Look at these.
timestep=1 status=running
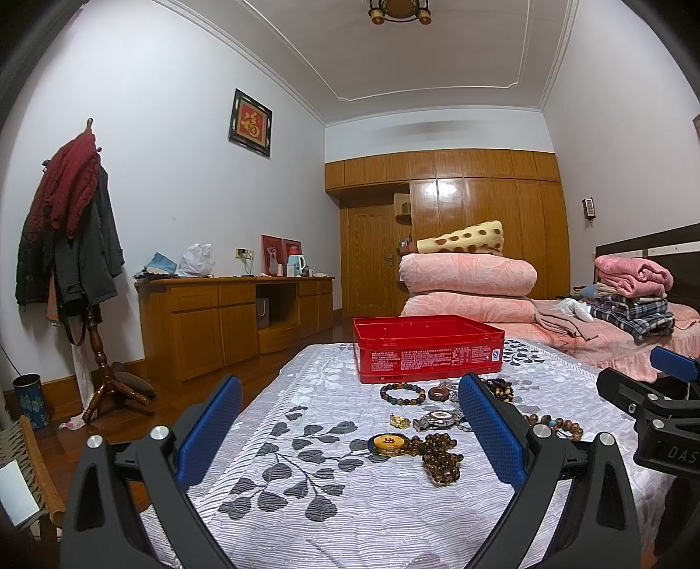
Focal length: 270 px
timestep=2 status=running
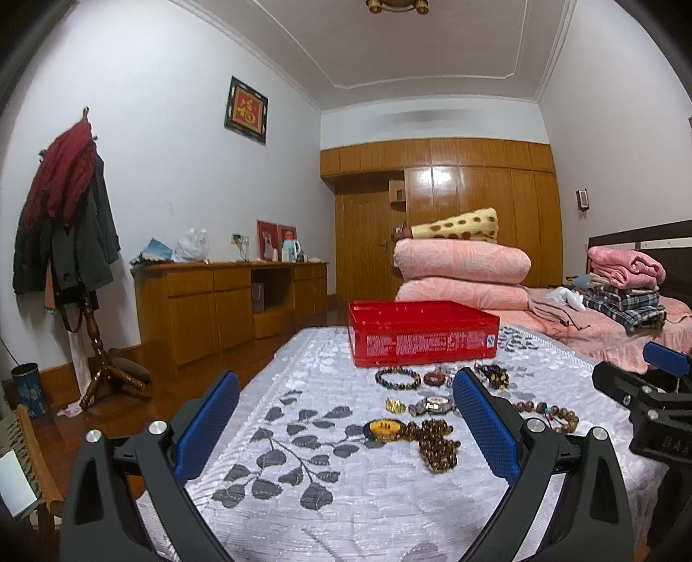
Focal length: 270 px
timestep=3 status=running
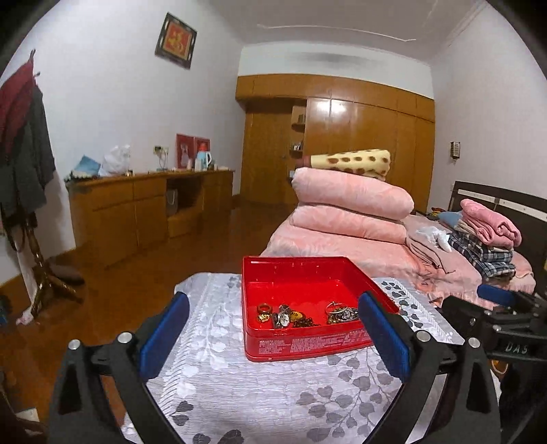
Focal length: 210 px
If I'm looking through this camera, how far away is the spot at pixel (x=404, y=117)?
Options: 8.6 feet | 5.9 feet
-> 8.6 feet
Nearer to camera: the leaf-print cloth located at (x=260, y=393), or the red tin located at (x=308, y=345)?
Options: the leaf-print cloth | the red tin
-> the leaf-print cloth
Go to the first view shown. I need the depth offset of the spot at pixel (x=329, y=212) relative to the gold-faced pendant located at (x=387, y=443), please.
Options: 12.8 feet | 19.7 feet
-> 12.8 feet
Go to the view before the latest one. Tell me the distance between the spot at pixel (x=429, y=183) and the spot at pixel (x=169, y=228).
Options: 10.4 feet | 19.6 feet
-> 10.4 feet
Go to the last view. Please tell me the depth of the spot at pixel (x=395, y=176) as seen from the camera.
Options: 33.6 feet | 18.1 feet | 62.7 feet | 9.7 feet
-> 9.7 feet
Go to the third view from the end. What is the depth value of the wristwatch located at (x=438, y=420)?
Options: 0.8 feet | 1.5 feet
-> 0.8 feet
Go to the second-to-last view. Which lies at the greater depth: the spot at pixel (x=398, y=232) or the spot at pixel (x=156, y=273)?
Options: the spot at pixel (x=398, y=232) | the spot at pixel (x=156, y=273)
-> the spot at pixel (x=398, y=232)
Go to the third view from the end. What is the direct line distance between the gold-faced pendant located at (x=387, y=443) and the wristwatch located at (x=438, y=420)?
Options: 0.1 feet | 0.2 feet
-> 0.2 feet
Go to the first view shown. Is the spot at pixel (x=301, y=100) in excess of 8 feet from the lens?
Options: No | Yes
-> Yes
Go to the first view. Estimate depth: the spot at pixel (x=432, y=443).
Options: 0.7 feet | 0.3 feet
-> 0.7 feet
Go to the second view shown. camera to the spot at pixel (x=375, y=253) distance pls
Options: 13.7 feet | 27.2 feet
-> 13.7 feet
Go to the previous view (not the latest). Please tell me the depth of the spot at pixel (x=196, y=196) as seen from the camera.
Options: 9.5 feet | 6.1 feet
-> 6.1 feet
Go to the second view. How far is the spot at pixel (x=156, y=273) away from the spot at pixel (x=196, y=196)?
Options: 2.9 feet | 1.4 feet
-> 2.9 feet
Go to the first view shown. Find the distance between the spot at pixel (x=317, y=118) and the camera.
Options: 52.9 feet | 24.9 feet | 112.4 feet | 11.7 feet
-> 11.7 feet
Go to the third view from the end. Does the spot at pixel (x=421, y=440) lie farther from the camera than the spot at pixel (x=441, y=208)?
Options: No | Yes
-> No
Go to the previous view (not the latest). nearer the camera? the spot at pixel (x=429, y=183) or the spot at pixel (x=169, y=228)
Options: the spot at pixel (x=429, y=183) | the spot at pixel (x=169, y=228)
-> the spot at pixel (x=169, y=228)
